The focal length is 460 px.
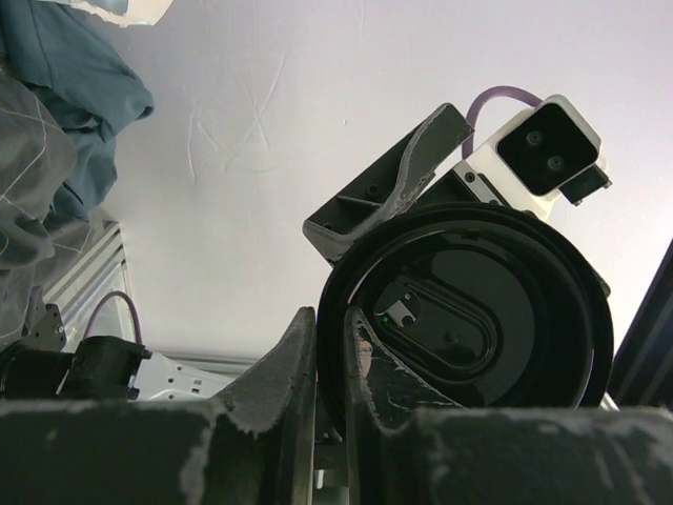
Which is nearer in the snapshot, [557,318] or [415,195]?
[557,318]

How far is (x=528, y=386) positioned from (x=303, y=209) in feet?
2.025

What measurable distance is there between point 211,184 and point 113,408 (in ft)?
2.383

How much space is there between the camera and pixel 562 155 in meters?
0.253

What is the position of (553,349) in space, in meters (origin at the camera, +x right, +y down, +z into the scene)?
(0.070, 0.032, 0.147)

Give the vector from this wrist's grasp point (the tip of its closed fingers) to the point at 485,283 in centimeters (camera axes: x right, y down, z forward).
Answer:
(5.2, -0.9, 0.2)

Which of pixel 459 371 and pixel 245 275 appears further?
pixel 245 275

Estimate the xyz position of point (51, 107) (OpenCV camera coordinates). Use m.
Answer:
(-0.318, -0.161, 0.501)

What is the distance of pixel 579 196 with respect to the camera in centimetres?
25.8

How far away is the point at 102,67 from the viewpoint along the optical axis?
521 millimetres

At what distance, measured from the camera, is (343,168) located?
71.1 cm

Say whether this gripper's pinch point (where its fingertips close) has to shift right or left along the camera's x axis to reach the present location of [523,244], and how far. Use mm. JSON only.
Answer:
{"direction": "right", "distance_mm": 61}

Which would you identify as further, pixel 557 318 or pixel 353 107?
pixel 353 107

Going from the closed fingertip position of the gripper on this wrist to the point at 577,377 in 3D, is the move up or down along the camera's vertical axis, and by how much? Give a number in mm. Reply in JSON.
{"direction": "down", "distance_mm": 20}

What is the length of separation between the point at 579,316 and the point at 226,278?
2.386 feet

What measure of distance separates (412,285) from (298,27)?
562 millimetres

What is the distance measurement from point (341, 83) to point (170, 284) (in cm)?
46.1

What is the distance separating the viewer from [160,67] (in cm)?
63.9

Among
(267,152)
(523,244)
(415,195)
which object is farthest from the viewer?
(267,152)

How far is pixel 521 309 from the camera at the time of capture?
151mm

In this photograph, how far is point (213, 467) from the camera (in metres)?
0.031

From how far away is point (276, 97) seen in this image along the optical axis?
0.658m

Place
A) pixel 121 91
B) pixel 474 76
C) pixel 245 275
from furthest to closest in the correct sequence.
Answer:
pixel 245 275, pixel 474 76, pixel 121 91

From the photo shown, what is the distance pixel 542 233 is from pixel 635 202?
2.409ft

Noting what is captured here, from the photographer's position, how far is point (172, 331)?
34.44 inches

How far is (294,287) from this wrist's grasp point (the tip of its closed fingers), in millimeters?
678

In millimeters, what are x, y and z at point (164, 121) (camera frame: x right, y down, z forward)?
(-257, -195, 676)
